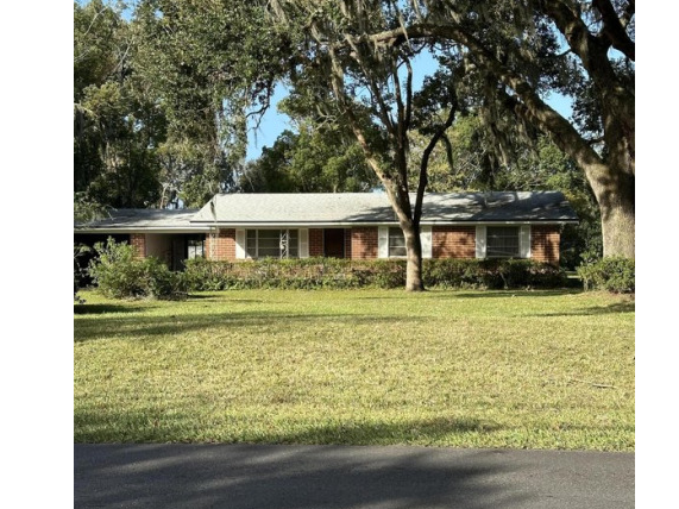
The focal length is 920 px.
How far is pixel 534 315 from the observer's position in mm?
15016

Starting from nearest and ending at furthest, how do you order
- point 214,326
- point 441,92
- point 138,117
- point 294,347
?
1. point 294,347
2. point 214,326
3. point 441,92
4. point 138,117

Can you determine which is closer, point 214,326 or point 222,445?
point 222,445

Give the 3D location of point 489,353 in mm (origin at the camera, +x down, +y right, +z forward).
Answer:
(1166, 1760, 10702)

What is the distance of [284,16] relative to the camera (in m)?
14.3

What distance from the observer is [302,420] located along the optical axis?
6.66 m

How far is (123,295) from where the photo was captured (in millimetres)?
18712

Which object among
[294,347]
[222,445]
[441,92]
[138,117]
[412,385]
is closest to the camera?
[222,445]

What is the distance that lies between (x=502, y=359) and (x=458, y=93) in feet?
39.7

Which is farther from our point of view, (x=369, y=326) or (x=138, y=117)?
(x=138, y=117)

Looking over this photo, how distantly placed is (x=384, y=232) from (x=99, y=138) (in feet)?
27.0

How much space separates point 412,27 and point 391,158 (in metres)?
6.09

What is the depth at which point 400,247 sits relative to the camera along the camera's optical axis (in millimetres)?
26329

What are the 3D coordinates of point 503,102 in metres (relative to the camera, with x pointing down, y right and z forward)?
(-3.09, 3.35, 18.80)

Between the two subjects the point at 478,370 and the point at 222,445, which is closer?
the point at 222,445

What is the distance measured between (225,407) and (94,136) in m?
17.8

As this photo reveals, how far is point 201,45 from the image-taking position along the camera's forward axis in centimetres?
1375

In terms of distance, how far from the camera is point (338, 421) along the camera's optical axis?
6558mm

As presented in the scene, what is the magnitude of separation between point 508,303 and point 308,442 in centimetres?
1293

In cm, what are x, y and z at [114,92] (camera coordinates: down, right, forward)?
(-401, -555, 2292)

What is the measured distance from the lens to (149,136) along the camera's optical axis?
28.5 m

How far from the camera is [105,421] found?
6.67 m

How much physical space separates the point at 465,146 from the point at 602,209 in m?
19.2
